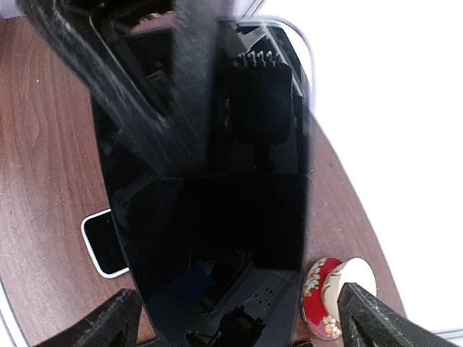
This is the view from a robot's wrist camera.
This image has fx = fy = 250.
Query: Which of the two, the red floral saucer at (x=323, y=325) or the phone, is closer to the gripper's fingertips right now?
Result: The phone.
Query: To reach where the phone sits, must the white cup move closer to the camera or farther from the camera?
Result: Closer.
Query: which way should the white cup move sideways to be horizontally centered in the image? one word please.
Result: Left.
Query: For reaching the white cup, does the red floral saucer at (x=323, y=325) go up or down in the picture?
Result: Up.
